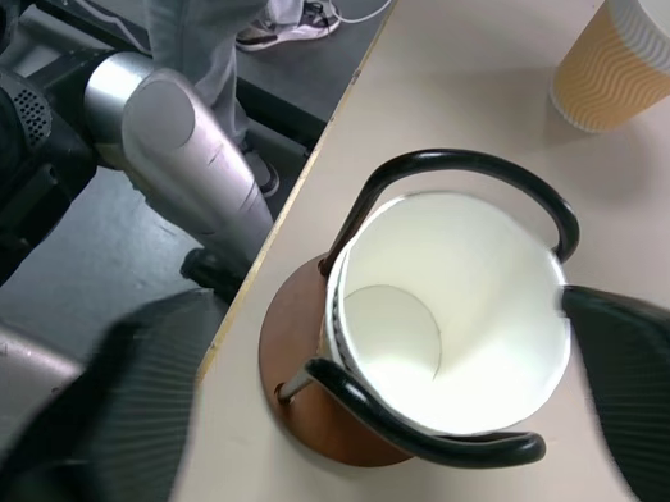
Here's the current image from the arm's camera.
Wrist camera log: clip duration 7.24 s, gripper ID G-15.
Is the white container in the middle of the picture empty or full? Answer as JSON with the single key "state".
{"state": "empty"}
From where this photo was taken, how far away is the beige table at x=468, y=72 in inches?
12.9
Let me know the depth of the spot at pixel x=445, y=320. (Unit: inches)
9.7
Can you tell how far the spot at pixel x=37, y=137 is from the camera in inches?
14.2
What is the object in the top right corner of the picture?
It is a tan paper cup with a wavy ribbed surface.
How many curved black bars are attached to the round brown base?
Two curved bars
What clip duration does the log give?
7.24 s
